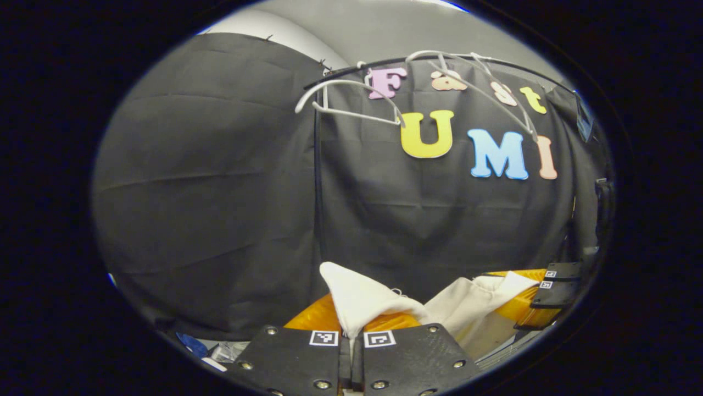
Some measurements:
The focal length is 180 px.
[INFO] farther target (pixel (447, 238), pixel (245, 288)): pixel (447, 238)
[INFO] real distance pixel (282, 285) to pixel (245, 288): 19 cm
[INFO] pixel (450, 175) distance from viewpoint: 73 cm
